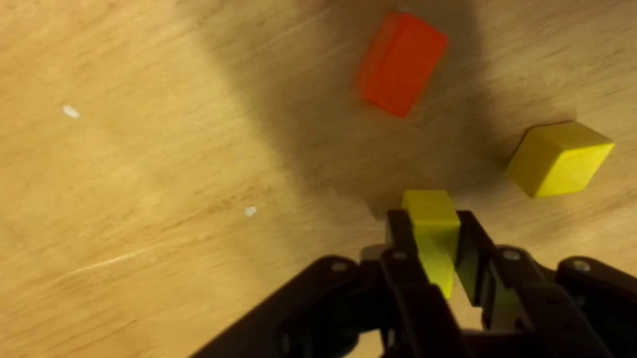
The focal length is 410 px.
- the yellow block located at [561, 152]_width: 3.1cm
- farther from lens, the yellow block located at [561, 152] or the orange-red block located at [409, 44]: the yellow block
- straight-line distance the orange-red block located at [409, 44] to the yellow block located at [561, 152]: 7.1cm
